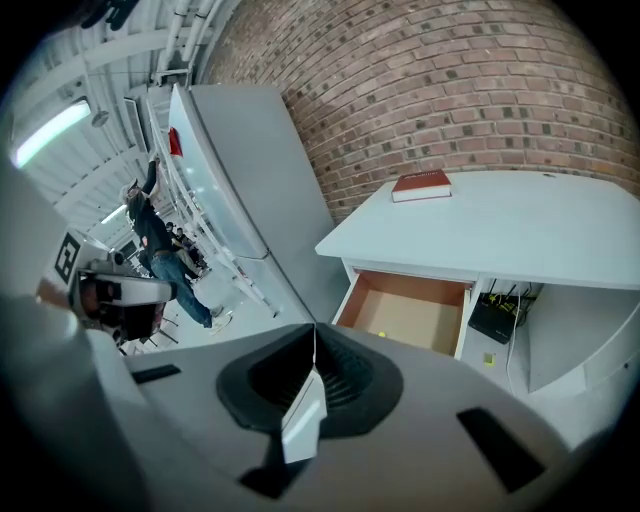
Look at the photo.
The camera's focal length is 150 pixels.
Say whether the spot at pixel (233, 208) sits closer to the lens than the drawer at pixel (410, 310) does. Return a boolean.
false
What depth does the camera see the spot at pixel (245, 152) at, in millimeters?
545 mm from the camera.
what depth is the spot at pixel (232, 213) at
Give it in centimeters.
53.8 cm or so.
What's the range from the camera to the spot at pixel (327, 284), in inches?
38.4 in from the camera.
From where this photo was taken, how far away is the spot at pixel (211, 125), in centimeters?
It's 42.0 cm away.
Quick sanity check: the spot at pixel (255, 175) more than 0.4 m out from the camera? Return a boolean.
true
